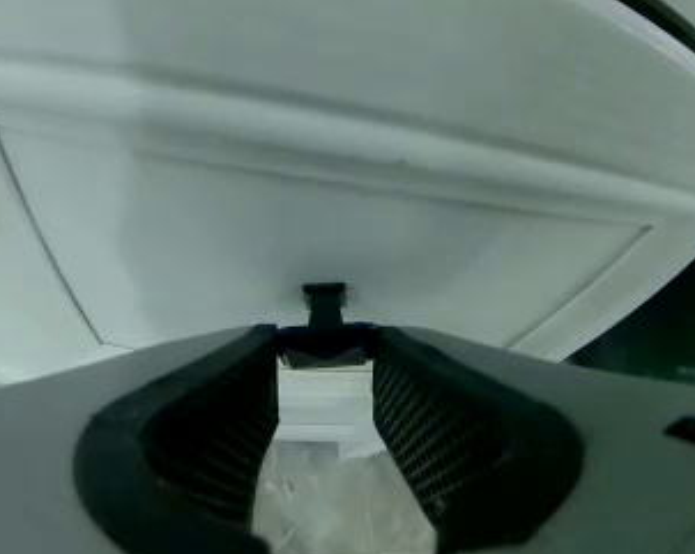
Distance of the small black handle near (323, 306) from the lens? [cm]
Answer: Roughly 13.5 centimetres
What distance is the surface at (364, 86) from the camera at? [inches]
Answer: Roughly 3.0 inches
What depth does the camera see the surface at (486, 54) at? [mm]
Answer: Roughly 71 millimetres
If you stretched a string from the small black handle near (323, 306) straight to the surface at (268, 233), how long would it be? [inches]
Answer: Roughly 1.4 inches
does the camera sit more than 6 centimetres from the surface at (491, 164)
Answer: Yes
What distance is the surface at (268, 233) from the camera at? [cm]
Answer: Roughly 11.5 centimetres
